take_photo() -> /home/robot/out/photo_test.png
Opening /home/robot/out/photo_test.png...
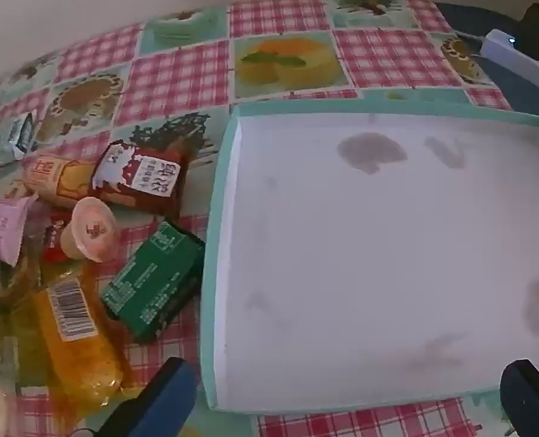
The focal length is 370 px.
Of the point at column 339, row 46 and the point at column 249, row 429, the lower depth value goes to the point at column 249, row 429.
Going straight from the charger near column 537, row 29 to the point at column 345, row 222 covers 34.1 cm.
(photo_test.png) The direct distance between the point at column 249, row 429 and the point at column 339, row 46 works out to 38.3 cm.
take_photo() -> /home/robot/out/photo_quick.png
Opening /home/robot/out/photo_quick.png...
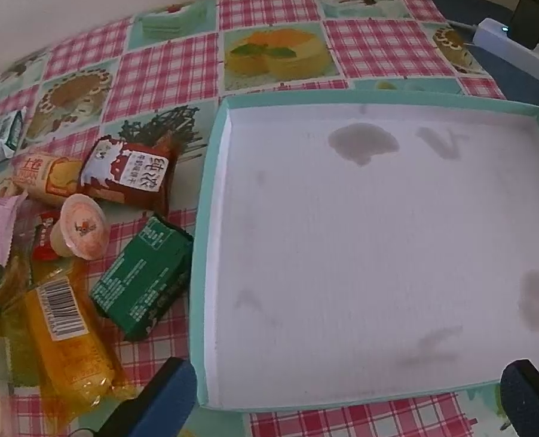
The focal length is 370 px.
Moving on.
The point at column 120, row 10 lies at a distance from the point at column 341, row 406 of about 55.8 cm.
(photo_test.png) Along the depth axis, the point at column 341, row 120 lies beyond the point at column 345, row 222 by 4.6 cm.
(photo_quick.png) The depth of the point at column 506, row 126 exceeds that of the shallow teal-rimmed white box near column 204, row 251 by 6.3 cm.
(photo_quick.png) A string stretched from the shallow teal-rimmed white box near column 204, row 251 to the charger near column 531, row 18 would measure 42.1 cm.
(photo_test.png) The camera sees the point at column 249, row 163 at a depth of 28.6 cm.
